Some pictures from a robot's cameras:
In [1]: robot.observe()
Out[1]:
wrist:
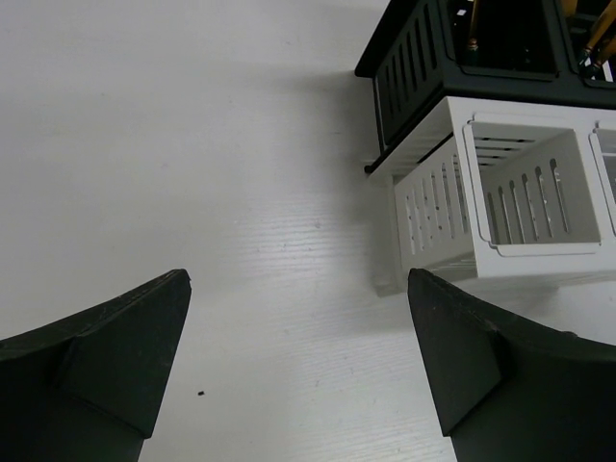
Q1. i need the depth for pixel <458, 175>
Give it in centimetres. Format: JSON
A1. {"result_cm": 23.3}

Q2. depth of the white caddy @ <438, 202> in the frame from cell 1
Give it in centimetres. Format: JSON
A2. {"result_cm": 24.8}

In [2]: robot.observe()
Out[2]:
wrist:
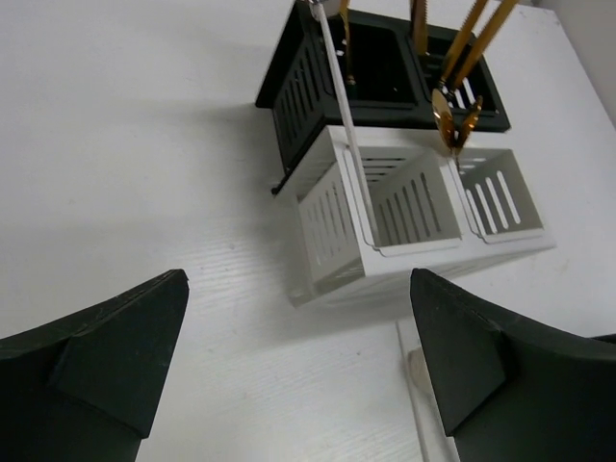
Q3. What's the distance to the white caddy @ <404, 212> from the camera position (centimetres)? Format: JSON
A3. {"result_cm": 32.6}

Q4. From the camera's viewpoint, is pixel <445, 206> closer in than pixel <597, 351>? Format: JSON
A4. {"result": false}

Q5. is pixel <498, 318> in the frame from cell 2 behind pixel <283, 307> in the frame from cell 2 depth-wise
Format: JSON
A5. {"result": false}

